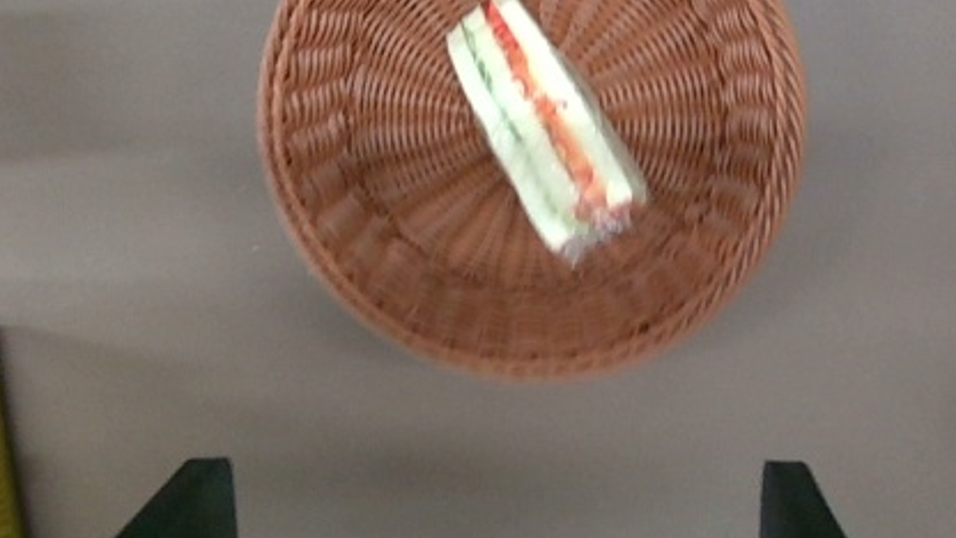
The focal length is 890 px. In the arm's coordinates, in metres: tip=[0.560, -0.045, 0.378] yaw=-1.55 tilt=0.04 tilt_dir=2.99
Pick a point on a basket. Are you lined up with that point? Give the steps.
Basket: pixel (361, 247)
Spot straight below the gripper: (546, 182)
Offset right in the picture ≈ -0.111 m
Offset up in the picture ≈ -0.056 m
Picture right, in the arm's axes = (cos(yaw), sin(yaw)) = (cos(-1.55), sin(-1.55)) = (0.021, -1.000)
Picture up, in the arm's axes = (-sin(yaw), cos(yaw)) = (1.000, 0.021)
Move = offset right * picture right + offset up * picture up = -0.111 * (0.021, -1.000) + (-0.056) * (1.000, 0.021) = (-0.058, 0.110) m
Target = tip + move = (0.560, -0.045) + (-0.058, 0.110) = (0.502, 0.065) m
Distance to move = sqrt((-0.058)^2 + 0.110^2) = 0.124 m
Lined up (within 0.02 m)? 0.124 >= 0.02, so no
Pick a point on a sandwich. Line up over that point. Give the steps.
Sandwich: pixel (545, 125)
Spot straight below the gripper: (546, 182)
Offset right in the picture ≈ -0.001 m
Offset up in the picture ≈ 0.024 m
Picture right, in the arm's axes = (cos(yaw), sin(yaw)) = (cos(-1.55), sin(-1.55)) = (0.021, -1.000)
Picture up, in the arm's axes = (-sin(yaw), cos(yaw)) = (1.000, 0.021)
Move = offset right * picture right + offset up * picture up = -0.001 * (0.021, -1.000) + 0.024 * (1.000, 0.021) = (0.024, 0.002) m
Target = tip + move = (0.560, -0.045) + (0.024, 0.002) = (0.584, -0.043) m
Distance to move = sqrt(0.024^2 + 0.002^2) = 0.024 m
Lined up already (within 0.02 m)? 0.024 >= 0.02, so no
